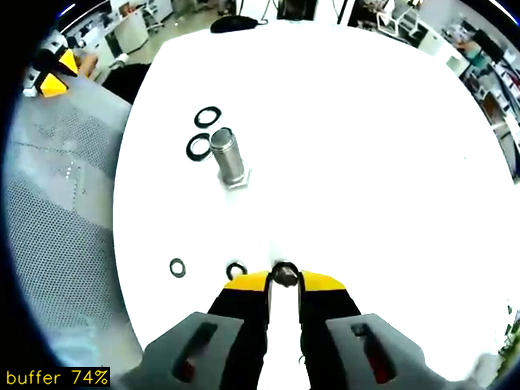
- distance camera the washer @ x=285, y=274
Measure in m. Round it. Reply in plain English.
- Its depth is about 0.12 meters.
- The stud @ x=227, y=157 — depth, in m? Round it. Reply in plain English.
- The depth is 0.13 meters.
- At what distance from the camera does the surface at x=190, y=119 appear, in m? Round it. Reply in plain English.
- Roughly 0.21 meters.
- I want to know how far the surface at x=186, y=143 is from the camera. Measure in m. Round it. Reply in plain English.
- The camera is 0.20 meters from the surface at x=186, y=143.
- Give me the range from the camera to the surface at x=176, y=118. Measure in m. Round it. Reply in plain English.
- It's roughly 0.21 meters from the lens.
